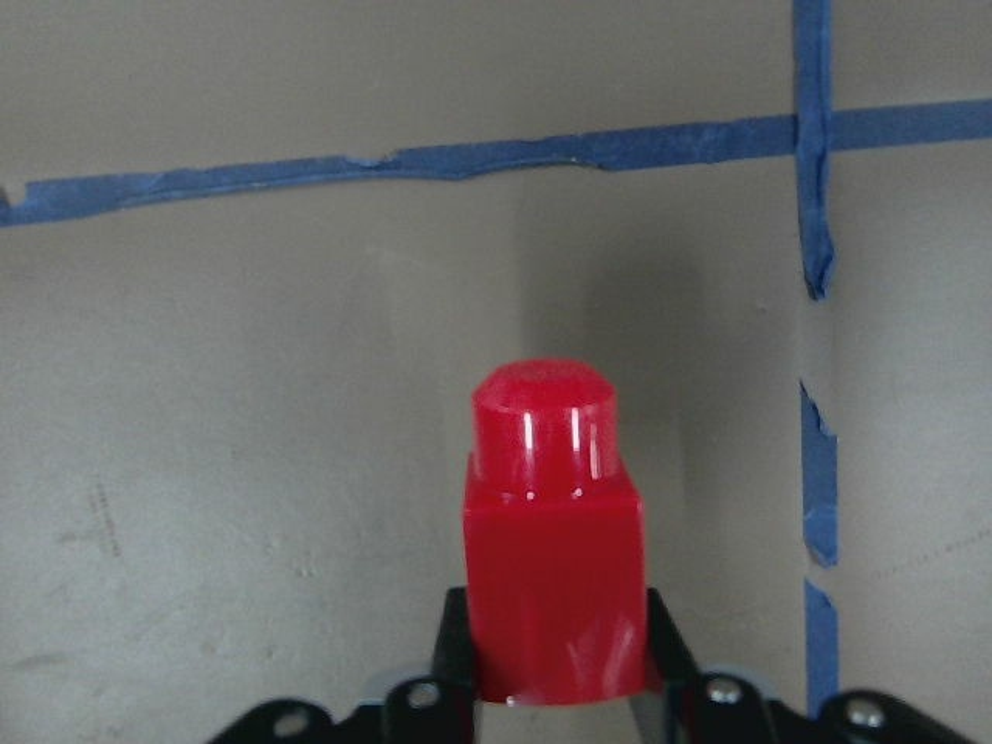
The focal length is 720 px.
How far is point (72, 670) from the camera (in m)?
0.197
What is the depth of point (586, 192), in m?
0.182
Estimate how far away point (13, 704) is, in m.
0.198
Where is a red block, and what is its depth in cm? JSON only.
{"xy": [552, 502], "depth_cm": 13.1}
